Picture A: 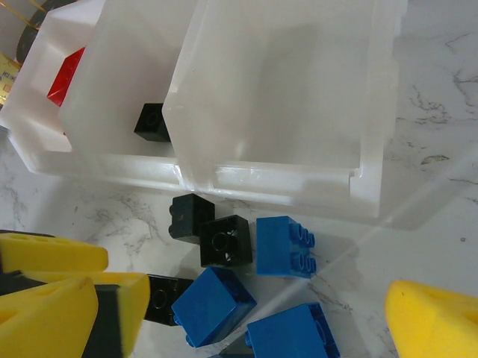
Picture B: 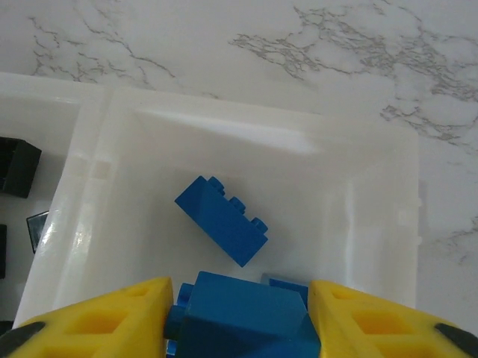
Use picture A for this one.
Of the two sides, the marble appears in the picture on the right.
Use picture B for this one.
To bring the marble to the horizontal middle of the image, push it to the left.
